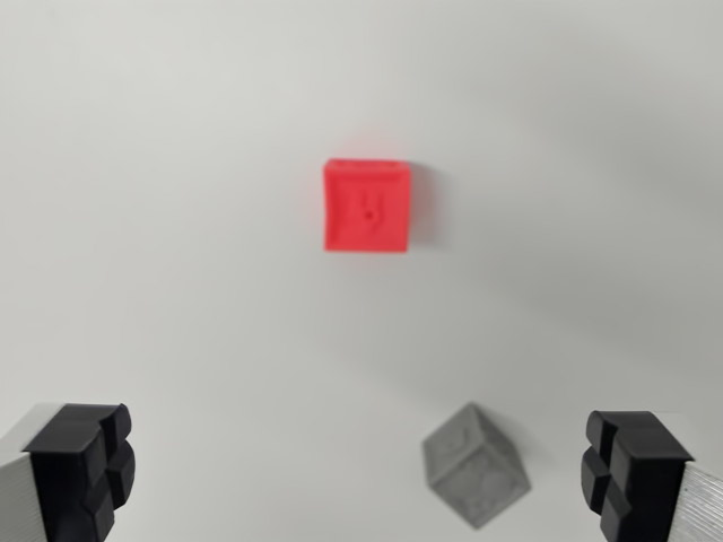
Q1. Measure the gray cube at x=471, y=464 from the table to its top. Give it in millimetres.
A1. 56

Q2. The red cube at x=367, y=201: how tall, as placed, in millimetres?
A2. 54

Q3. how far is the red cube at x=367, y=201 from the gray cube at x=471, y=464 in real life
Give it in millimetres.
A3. 202

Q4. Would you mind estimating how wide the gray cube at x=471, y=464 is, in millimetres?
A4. 73

